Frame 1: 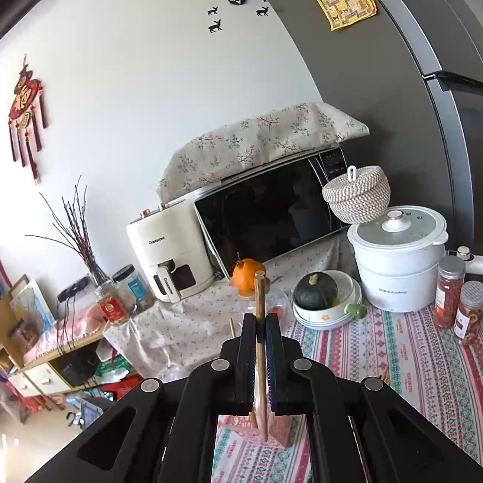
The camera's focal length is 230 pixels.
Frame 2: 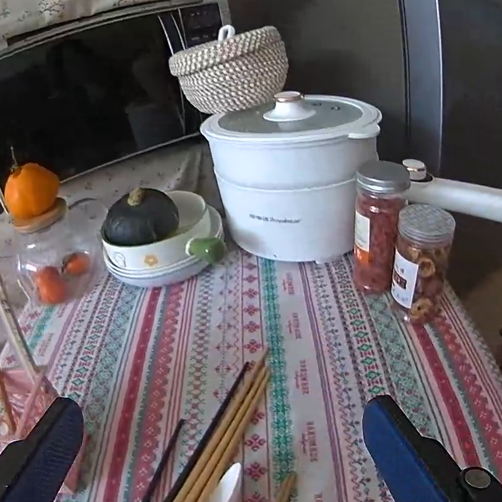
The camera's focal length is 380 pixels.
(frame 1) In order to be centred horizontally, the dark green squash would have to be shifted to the left.
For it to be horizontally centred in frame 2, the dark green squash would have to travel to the right.
